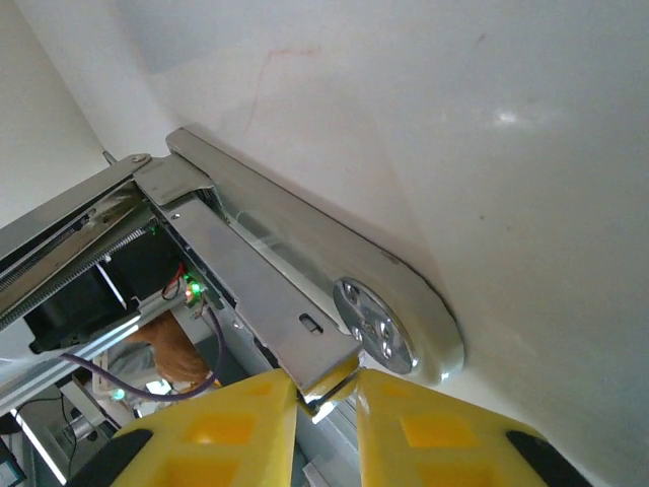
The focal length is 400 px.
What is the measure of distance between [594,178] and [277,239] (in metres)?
0.089

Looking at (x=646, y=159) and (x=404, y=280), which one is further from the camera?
(x=404, y=280)

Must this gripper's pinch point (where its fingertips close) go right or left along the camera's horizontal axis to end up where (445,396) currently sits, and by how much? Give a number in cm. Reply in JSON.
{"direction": "right", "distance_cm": 2.2}

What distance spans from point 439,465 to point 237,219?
107 millimetres

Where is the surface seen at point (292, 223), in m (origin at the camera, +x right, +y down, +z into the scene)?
(-0.008, -0.005, 0.107)

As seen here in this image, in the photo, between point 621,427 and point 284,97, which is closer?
point 621,427

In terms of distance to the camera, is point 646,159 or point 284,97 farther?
point 284,97

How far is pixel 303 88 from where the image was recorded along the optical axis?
0.082 metres

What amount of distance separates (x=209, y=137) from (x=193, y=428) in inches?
4.49

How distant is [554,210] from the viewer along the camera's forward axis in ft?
0.167

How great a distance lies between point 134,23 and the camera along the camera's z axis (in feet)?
0.495

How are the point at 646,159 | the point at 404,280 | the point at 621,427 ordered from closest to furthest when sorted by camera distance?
the point at 646,159 < the point at 621,427 < the point at 404,280

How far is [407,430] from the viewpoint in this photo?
0.230 feet

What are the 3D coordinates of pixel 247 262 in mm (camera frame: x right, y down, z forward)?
(-22, 5, 117)

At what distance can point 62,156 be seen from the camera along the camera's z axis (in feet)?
1.990

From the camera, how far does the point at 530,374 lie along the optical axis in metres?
0.073

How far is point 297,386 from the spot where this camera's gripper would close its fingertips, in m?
0.012

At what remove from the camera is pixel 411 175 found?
70mm

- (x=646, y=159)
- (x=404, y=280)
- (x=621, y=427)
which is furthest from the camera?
(x=404, y=280)

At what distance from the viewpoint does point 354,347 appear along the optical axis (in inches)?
3.47

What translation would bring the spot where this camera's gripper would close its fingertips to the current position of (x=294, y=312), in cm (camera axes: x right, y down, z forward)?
(-0.8, -1.6, 0.5)

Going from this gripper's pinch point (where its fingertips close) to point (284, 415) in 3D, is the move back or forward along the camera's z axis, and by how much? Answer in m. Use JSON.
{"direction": "back", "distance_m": 0.024}

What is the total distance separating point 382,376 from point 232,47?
0.085m

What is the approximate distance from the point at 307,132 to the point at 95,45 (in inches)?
8.42

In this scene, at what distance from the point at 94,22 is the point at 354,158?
20.0cm

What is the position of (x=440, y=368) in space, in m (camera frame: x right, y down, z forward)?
(0.025, 0.026, 0.084)

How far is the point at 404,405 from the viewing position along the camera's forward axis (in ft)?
0.235
